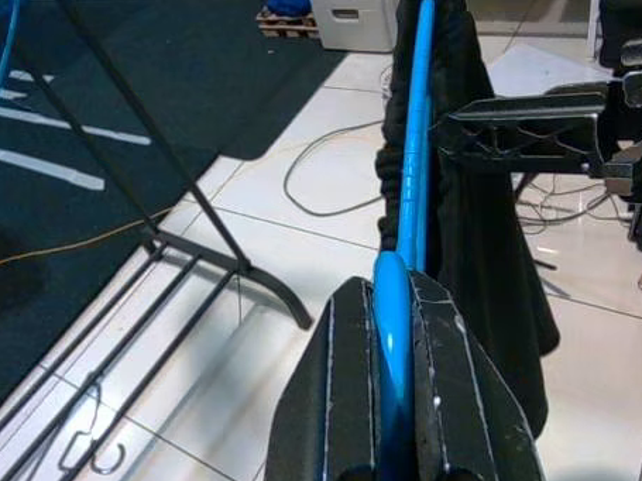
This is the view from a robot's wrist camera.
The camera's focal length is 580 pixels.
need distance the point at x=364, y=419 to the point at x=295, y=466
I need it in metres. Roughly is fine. 0.01
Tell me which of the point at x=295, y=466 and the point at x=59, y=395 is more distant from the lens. point at x=59, y=395
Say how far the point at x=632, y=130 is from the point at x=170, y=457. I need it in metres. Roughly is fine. 1.00
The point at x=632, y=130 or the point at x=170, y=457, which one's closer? point at x=632, y=130
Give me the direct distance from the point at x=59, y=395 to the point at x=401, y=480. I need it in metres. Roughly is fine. 1.24
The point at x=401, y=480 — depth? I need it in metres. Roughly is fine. 0.07
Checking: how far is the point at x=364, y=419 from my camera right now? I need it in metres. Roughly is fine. 0.07
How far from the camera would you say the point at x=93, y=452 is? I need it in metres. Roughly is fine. 1.06
